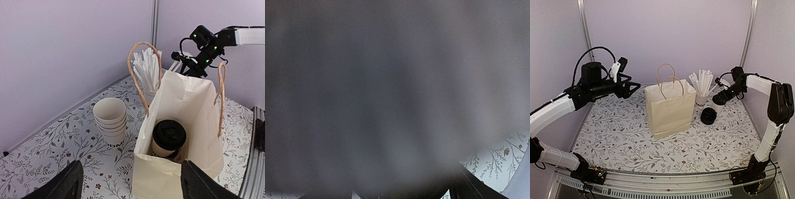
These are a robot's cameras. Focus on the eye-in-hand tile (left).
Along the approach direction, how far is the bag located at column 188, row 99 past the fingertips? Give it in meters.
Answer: 0.22 meters.
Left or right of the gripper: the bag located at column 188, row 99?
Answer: Right.
